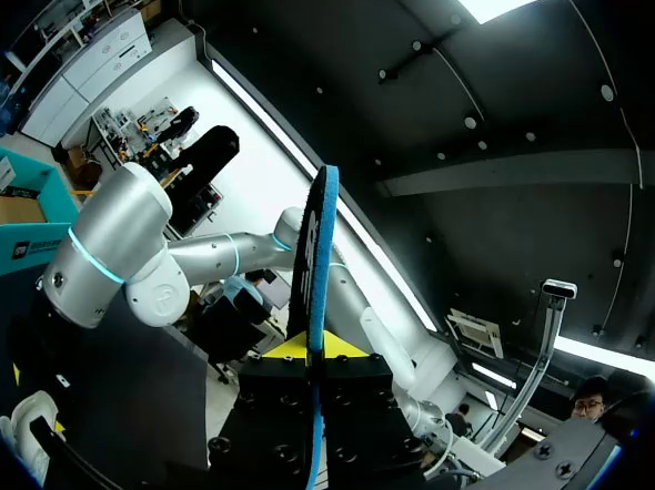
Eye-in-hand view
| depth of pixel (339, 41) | 192 centimetres |
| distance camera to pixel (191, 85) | 248 centimetres |
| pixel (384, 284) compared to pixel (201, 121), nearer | Pixel (201, 121) |
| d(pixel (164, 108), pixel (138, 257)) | 361 centimetres |
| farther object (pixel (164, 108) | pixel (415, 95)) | Pixel (164, 108) |
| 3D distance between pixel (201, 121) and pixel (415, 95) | 276 centimetres |
